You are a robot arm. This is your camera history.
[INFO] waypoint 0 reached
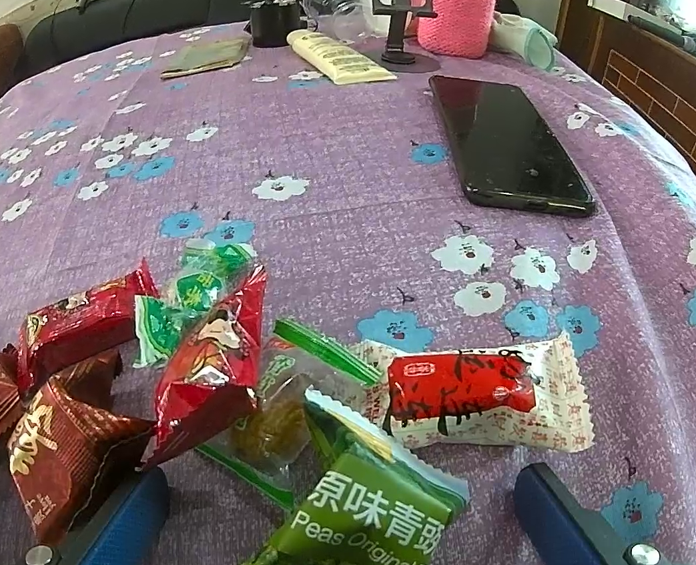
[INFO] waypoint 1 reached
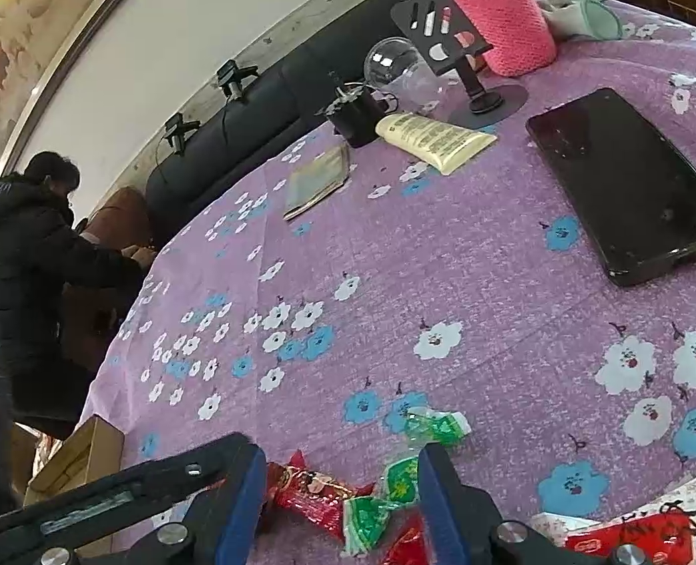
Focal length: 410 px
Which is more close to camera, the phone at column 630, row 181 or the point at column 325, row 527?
The point at column 325, row 527.

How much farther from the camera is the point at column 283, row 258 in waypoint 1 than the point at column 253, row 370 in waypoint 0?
267 millimetres.

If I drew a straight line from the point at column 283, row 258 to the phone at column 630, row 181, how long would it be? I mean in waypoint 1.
285 millimetres.

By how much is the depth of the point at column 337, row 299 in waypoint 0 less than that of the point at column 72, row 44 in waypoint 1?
1145 millimetres.

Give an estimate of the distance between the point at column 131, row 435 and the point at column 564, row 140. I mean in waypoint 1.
442 millimetres.

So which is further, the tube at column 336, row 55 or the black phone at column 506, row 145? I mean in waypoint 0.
The tube.

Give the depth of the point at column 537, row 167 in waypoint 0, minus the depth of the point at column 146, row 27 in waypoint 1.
-1122 millimetres.

